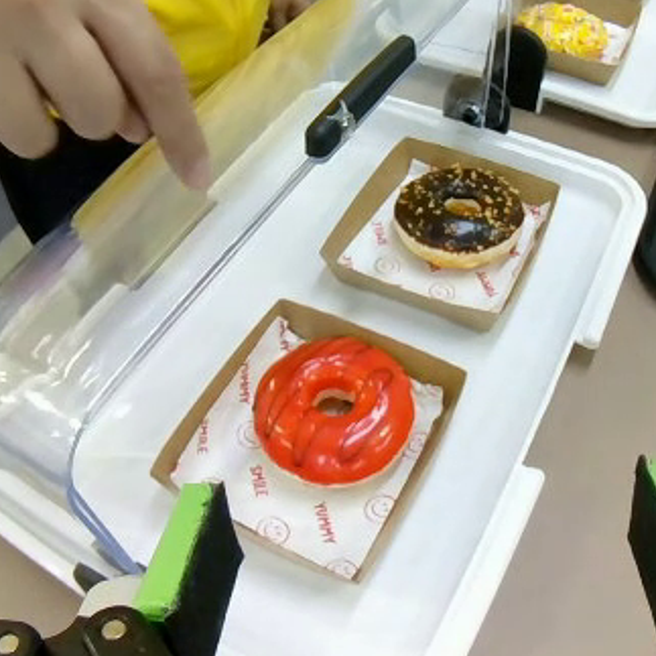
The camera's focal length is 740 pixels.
(1) From the camera's view, is it untrue that the chocolate donut @ x=460, y=216 is not to the left of the red-glazed donut @ x=319, y=447?
Solution: no
(2) To check whether a tray fits between them, you run a ruler from the chocolate donut @ x=460, y=216 toward the red-glazed donut @ x=319, y=447. Which way in the picture does it point, right or left?
Solution: left
(3) After the wrist spins the camera 360 degrees about its viewing axis, where does the square brown cardboard holder @ x=535, y=189 appear, left or right?
Solution: right
(4) Trimming the picture strip by strip from its top, does the chocolate donut @ x=460, y=216 survive longer than the red-glazed donut @ x=319, y=447?
Solution: no
(5) If this photo were flipped top-to-bottom, on which side of centre would the square brown cardboard holder @ x=535, y=189 be: left or right?
Solution: right
